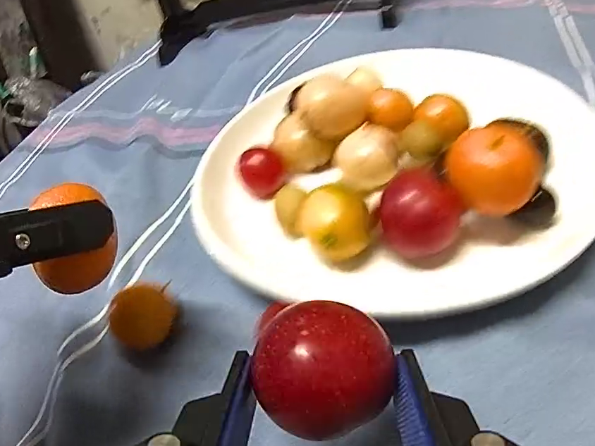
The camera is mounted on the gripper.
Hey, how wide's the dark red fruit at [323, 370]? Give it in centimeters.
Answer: My estimate is 3.9 centimeters.
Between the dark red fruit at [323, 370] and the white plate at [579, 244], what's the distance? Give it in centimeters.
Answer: About 13.2 centimeters, straight-line.
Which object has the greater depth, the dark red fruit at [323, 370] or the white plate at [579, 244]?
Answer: the white plate
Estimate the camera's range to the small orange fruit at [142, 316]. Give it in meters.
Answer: Depth: 0.204 meters.
